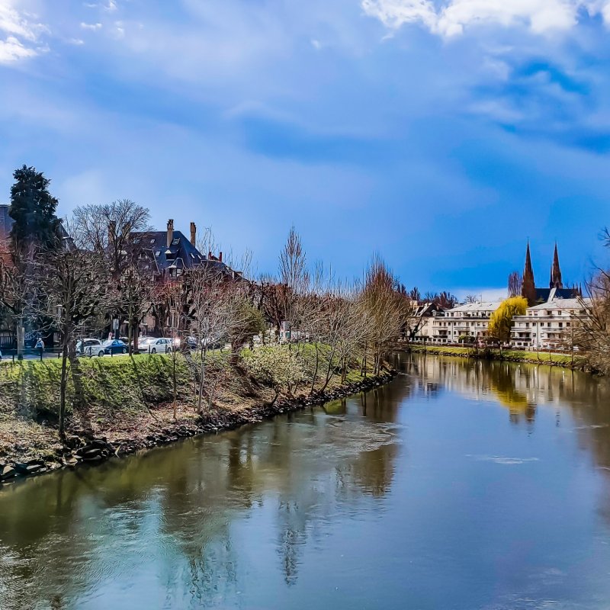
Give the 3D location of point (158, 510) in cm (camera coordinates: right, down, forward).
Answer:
(-439, 615, 1811)

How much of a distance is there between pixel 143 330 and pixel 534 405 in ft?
137

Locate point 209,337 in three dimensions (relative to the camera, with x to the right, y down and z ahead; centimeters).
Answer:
(-541, 183, 3422)

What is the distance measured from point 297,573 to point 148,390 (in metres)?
20.1

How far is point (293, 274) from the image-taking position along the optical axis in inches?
2183

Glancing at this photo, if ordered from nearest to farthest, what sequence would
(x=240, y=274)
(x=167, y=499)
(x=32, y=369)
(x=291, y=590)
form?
1. (x=291, y=590)
2. (x=167, y=499)
3. (x=32, y=369)
4. (x=240, y=274)

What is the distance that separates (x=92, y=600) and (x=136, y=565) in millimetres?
1792

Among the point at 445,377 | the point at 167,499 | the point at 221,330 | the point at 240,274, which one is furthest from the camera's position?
the point at 445,377

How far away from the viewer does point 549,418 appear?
1421 inches

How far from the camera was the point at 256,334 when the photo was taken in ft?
141

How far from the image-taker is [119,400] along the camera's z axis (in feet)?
96.7

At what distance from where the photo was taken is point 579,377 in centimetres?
6550

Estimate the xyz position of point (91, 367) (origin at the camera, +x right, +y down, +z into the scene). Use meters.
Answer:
(-10.60, 3.12, 29.98)

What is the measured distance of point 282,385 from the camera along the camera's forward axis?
137 feet

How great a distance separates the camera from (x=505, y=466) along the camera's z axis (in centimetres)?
2362

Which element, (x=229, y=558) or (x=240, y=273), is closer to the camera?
(x=229, y=558)

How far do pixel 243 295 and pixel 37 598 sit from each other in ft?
102

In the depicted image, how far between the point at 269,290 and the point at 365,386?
13320 millimetres

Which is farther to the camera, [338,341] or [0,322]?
[338,341]

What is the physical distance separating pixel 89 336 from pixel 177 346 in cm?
943

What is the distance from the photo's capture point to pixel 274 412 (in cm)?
3712

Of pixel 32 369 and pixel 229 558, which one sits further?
pixel 32 369

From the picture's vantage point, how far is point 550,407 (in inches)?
1618
